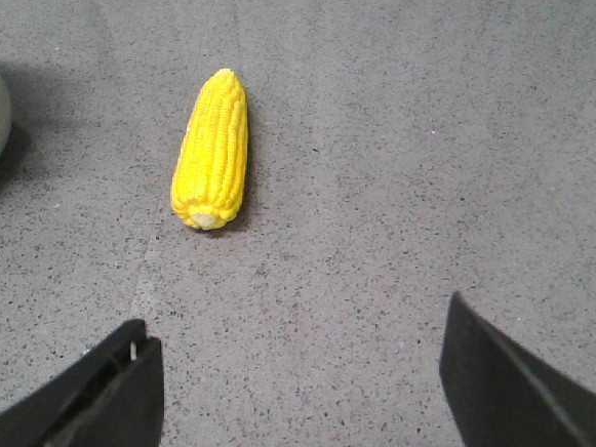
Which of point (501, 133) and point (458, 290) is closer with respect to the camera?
point (458, 290)

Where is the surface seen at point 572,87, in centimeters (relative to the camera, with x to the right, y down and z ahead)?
(26.5, -13.1, 49.4)

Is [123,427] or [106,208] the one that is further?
[106,208]

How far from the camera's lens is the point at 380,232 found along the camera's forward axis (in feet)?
1.245

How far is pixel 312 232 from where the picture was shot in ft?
1.247

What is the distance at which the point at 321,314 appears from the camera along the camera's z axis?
33.4 centimetres

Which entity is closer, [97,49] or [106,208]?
[106,208]

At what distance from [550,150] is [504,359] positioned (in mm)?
399

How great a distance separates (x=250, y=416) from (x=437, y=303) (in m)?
0.141

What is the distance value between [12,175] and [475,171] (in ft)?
1.259

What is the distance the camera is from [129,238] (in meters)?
0.376

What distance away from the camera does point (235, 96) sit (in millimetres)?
425

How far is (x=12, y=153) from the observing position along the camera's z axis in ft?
1.436

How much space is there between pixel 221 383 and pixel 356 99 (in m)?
0.299

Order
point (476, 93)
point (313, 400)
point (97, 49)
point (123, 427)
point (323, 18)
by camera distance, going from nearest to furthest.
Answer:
point (123, 427)
point (313, 400)
point (476, 93)
point (97, 49)
point (323, 18)

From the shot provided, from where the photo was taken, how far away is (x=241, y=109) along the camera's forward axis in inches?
16.60

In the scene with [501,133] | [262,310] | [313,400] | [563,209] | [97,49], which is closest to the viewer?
[313,400]

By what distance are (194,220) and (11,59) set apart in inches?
13.33

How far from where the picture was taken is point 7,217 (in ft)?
1.277

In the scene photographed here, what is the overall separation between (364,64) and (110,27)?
295 millimetres

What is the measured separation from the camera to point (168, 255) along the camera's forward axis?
0.366 metres

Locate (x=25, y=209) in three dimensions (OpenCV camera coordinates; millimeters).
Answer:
(-214, -11, 395)

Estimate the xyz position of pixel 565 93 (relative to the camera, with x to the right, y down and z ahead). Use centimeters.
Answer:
(25.5, -12.4, 48.8)
